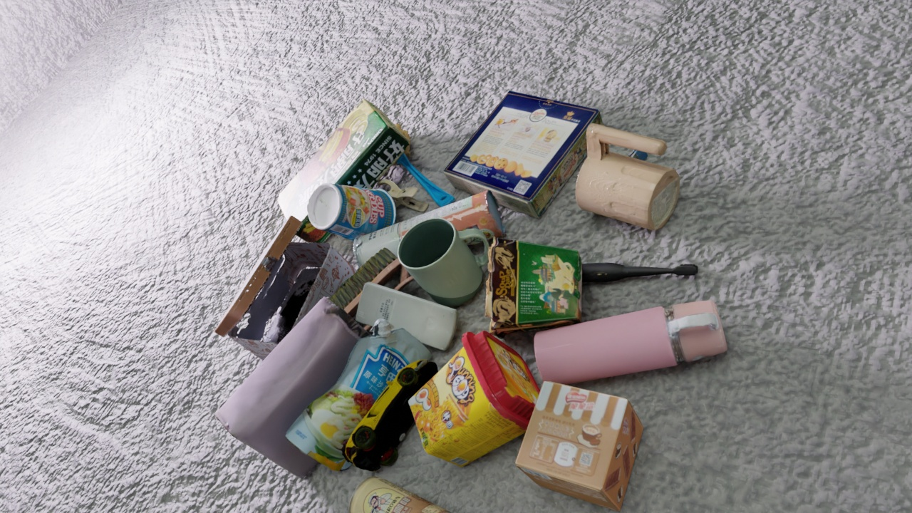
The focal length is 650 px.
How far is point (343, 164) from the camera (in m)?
1.067
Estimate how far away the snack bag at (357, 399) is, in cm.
81.2
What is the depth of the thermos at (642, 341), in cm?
71.1
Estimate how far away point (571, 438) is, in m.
0.633
